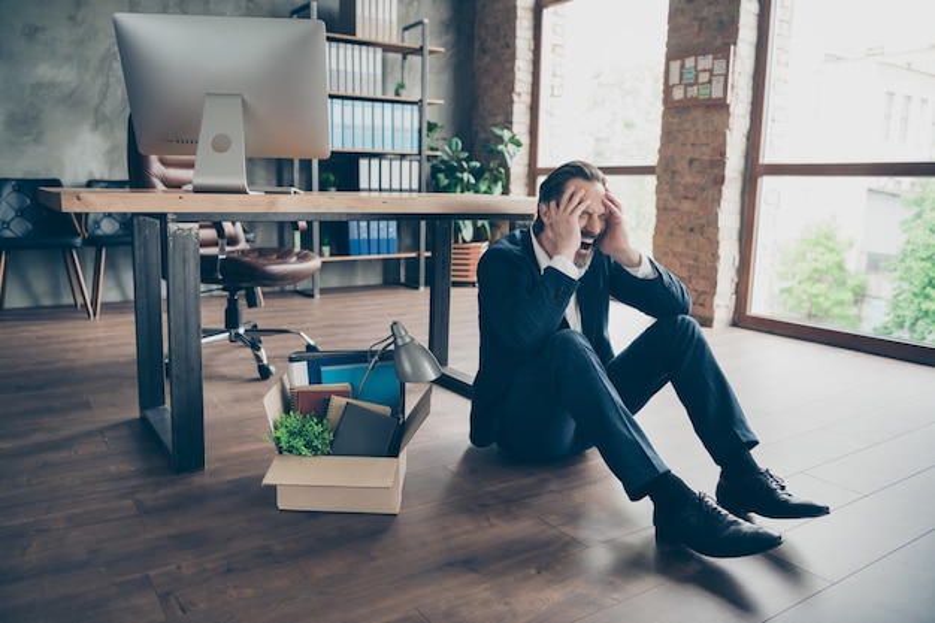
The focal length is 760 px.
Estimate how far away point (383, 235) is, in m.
5.484
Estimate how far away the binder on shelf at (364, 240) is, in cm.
541.0
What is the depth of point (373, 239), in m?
5.453
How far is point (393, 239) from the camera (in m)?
5.531
